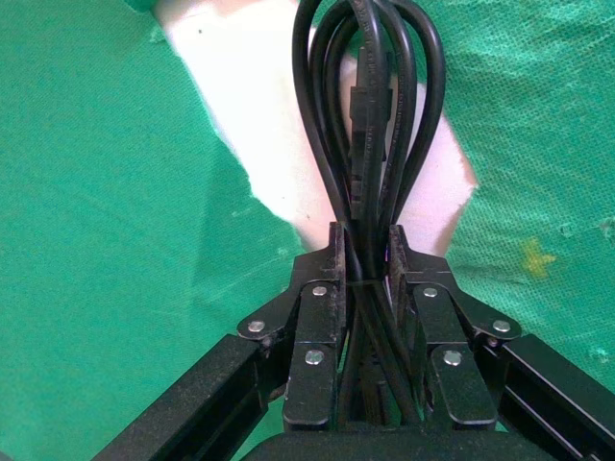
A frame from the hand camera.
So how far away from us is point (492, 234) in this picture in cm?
15.7
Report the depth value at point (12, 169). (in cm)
27.2
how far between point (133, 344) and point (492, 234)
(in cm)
23.3
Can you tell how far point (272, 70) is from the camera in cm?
17.7
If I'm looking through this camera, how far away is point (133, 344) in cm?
28.0
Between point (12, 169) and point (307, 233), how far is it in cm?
20.1
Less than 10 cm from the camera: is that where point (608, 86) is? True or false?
False.
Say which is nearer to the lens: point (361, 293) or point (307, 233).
point (361, 293)
